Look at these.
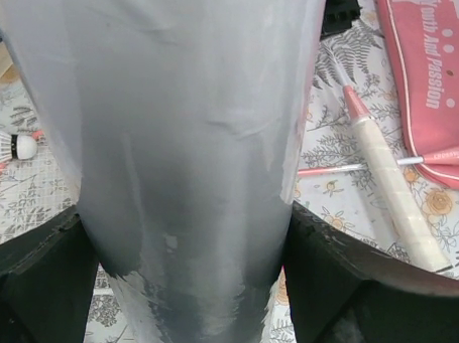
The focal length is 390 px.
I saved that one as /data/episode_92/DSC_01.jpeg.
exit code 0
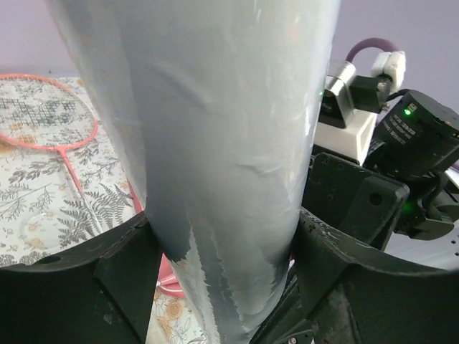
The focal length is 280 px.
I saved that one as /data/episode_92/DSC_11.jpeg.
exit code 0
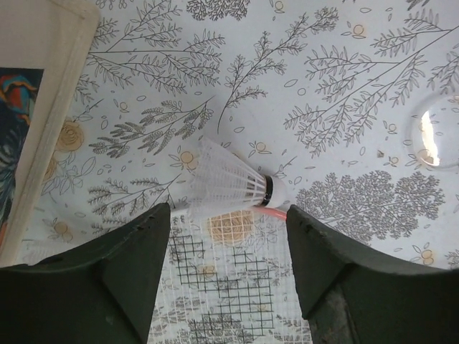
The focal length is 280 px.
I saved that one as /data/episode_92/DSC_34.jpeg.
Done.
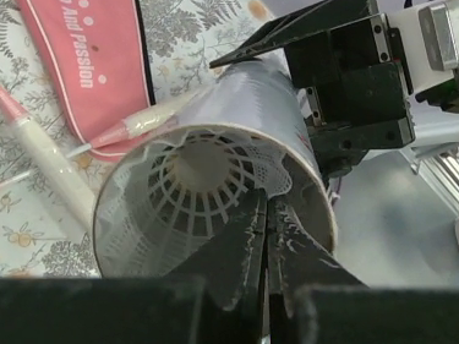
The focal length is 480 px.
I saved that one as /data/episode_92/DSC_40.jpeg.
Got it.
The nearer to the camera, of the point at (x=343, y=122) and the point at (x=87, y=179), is the point at (x=343, y=122).
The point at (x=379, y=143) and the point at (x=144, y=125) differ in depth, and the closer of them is the point at (x=379, y=143).
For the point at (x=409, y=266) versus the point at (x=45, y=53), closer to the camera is the point at (x=45, y=53).
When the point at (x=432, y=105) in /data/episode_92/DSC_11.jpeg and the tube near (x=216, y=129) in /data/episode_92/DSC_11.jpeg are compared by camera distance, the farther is the point at (x=432, y=105) in /data/episode_92/DSC_11.jpeg.
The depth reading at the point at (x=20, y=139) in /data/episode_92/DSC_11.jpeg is 50.7 centimeters.
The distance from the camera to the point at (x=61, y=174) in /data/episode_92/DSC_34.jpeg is 24.8 centimeters.
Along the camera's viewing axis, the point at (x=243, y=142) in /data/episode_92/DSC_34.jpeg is 23.8 centimeters out.
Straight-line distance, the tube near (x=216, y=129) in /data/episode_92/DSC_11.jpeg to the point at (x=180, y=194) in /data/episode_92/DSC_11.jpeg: 2.6 centimeters.
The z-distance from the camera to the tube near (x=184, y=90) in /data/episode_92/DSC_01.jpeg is 6.4 centimeters.
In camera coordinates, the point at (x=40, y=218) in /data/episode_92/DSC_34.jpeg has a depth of 25.9 centimeters.
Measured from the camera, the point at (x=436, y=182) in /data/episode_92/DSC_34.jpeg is 24.2 centimeters away.
